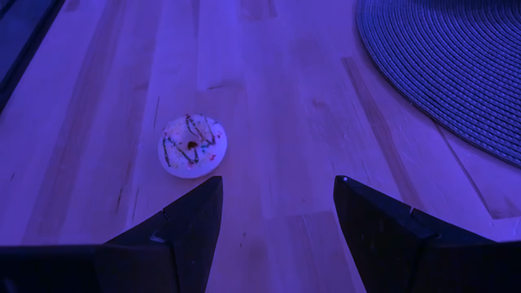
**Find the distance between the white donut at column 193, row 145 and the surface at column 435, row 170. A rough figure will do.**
Approximately 16 centimeters.

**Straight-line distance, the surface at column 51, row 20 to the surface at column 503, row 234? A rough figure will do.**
Approximately 49 centimeters.

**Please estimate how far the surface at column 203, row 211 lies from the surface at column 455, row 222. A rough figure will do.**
Approximately 15 centimeters.

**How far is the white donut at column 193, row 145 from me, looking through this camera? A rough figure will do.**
Approximately 18 centimeters.

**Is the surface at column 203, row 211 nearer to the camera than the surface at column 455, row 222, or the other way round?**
The surface at column 203, row 211.

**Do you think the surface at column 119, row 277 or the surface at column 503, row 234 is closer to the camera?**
The surface at column 119, row 277.

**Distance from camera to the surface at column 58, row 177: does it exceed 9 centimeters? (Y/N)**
Y.

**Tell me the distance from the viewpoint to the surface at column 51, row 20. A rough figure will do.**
Approximately 34 centimeters.

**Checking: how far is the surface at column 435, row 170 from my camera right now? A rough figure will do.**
Approximately 17 centimeters.

